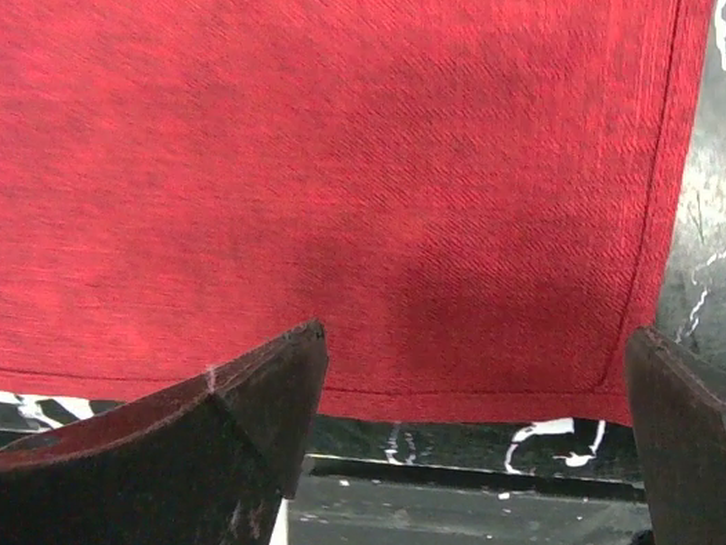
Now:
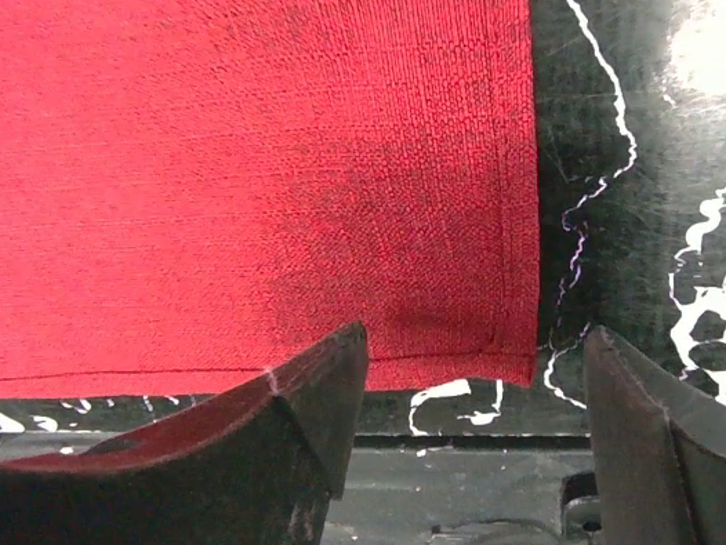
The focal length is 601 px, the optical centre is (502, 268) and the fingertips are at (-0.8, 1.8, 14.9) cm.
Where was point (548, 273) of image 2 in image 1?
[669, 321]
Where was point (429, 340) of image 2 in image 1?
[537, 375]
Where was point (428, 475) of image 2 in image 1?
[504, 521]
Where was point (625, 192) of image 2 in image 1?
out of view
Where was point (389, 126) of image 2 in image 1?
[566, 179]
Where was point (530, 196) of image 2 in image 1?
[666, 250]
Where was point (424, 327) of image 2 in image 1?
[532, 362]
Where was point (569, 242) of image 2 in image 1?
[693, 294]
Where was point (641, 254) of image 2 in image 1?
out of view
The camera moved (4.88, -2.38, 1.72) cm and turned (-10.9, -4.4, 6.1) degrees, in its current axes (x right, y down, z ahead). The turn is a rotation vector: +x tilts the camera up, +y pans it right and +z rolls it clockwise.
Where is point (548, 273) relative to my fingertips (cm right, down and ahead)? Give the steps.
Match in image 1: (669, 321)
Lens distortion: small
Without the rotation = (669, 321) rotated by (10.9, 4.4, -6.1) degrees = (719, 185)
Disparity in x = 719 - 548 = 171 px
Pixels from centre = 719 - 502 = 217 px
Depth = (focal length * move right - pixels from centre * move ahead) / disparity = (601 * 4.88 - 217 * 1.72) / 171 = (2932.88 - 373.24) / 171 = 2559.64 / 171 = 15.0 cm
Right of the camera = (x - centre x) * depth / focal length = (548 - 502) * 15.0 / 601 = 1.1 cm
Down from the camera = (y - centre y) * depth / focal length = (273 - 268) * 15.0 / 601 = 0.1 cm
From the fingertips = (right, down, depth) - fingertips = (1.1, 0.1, 15.0) - (-0.8, 1.8, 14.9) = (1.9, -1.7, 0.1) cm
Would closing now pinch that exact spot? maybe
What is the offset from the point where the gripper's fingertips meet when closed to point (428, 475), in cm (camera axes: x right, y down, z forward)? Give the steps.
Match in image 1: (504, 521)
Lens distortion: small
Without the rotation = (504, 521) rotated by (10.9, 4.4, -6.1) degrees = (568, 392)
Disparity in x = 568 - 428 = 140 px
Pixels from centre = 568 - 502 = 66 px
Depth = (focal length * move right - pixels from centre * move ahead) / disparity = (601 * 4.88 - 66 * 1.72) / 140 = (2932.88 - 113.52) / 140 = 2819.36 / 140 = 20.1 cm
Right of the camera = (x - centre x) * depth / focal length = (428 - 502) * 20.1 / 601 = -2.5 cm
Down from the camera = (y - centre y) * depth / focal length = (475 - 268) * 20.1 / 601 = 6.9 cm
From the fingertips = (right, down, depth) - fingertips = (-2.5, 6.9, 20.1) - (-0.8, 1.8, 14.9) = (-1.7, 5.1, 5.2) cm
Would closing now pinch that exact spot? no
